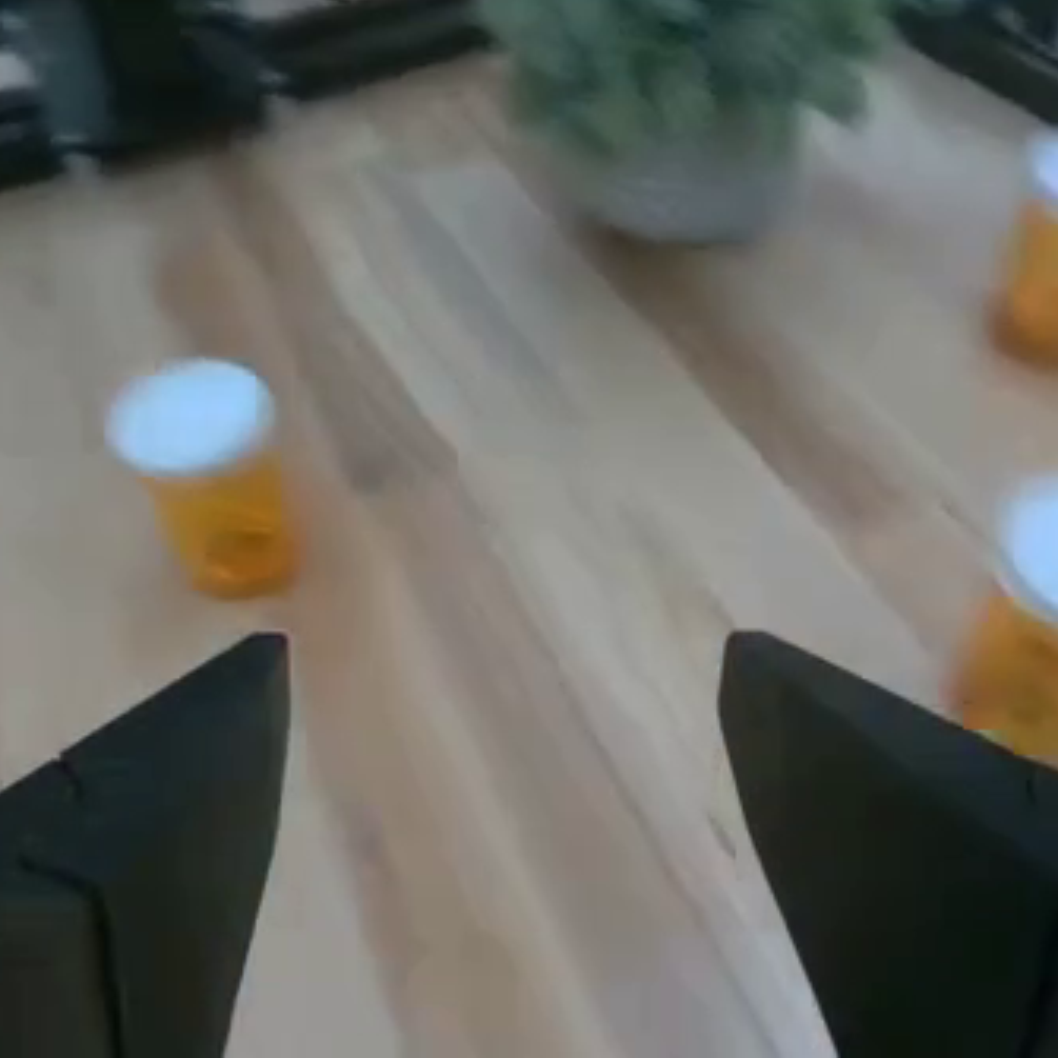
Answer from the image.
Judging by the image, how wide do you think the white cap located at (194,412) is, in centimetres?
4.9 centimetres
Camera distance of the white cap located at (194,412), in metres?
0.296 metres
